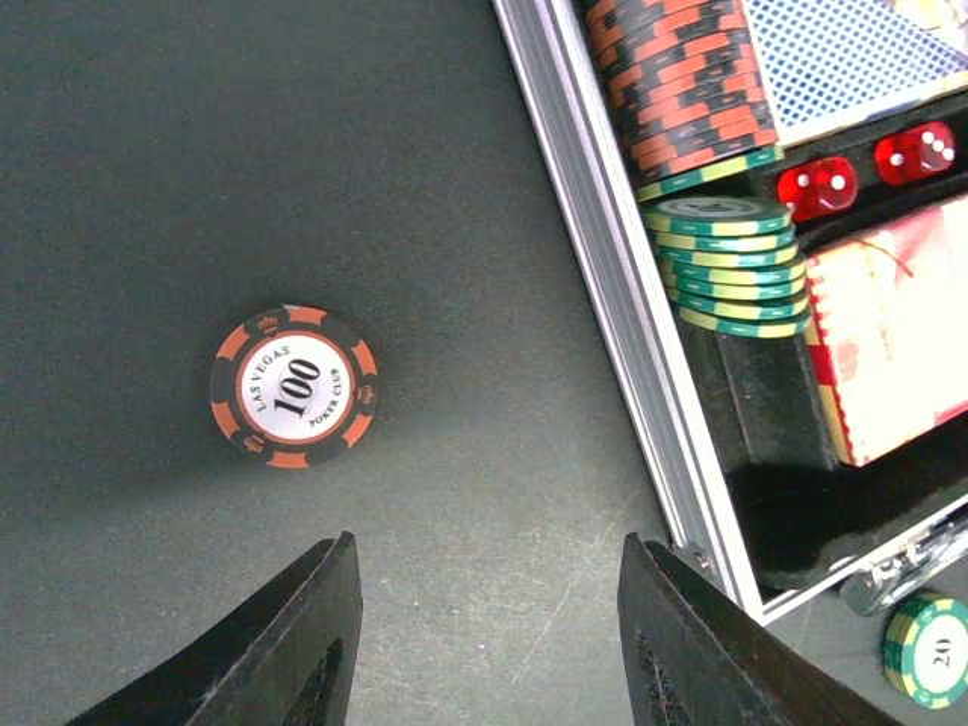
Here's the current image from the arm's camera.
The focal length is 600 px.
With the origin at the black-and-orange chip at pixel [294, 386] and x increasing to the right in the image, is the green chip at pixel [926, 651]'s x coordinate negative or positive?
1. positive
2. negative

1.

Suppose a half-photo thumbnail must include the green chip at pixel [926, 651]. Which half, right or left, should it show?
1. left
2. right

2.

